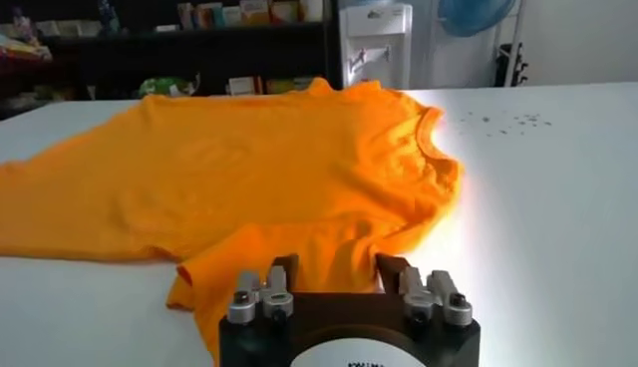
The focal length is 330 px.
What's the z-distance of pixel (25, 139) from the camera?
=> 540 millimetres.
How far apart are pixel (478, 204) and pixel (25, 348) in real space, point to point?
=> 339 millimetres.
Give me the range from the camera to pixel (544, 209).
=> 272 millimetres.
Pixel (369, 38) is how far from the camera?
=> 1383 millimetres.
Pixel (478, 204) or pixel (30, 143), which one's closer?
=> Pixel (478, 204).
